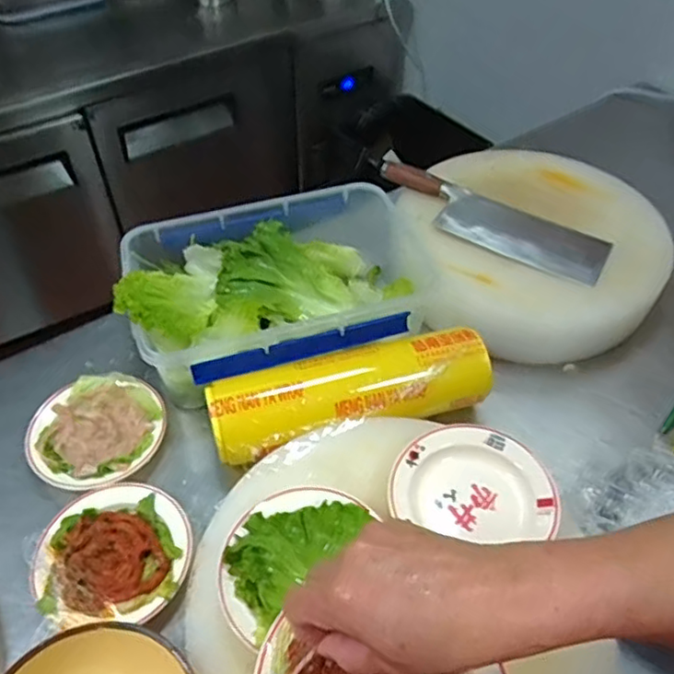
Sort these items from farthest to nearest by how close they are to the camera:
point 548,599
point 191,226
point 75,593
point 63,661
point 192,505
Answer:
1. point 191,226
2. point 192,505
3. point 75,593
4. point 63,661
5. point 548,599

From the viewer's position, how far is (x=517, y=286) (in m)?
0.853

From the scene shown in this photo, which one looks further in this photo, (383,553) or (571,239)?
(571,239)

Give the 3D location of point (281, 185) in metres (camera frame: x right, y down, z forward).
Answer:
(-0.190, -0.514, 2.114)

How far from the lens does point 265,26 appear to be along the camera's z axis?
5.833 ft

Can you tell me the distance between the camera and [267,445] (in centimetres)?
66.2

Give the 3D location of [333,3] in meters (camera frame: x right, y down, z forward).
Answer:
(-0.010, -0.939, 1.769)

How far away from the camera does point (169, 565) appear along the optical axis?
2.012ft

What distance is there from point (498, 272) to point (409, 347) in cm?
21.4

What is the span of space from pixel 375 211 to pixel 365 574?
0.674 m

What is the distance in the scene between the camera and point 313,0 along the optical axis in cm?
174.8

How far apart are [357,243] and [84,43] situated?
105.4 centimetres

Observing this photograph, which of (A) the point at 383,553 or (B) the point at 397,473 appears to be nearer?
(A) the point at 383,553

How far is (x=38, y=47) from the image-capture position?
149.6cm

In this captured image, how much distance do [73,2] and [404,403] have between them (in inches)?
52.30

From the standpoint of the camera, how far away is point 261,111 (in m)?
1.864

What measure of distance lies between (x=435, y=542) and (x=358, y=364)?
40.1 centimetres

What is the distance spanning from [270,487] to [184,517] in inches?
4.08

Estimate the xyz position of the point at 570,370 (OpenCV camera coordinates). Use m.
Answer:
(0.316, 0.046, 0.844)

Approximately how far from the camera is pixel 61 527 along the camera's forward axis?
635 mm

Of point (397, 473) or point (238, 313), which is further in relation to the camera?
point (238, 313)

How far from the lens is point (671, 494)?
60.9 centimetres

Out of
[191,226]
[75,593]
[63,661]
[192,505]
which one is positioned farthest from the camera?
[191,226]
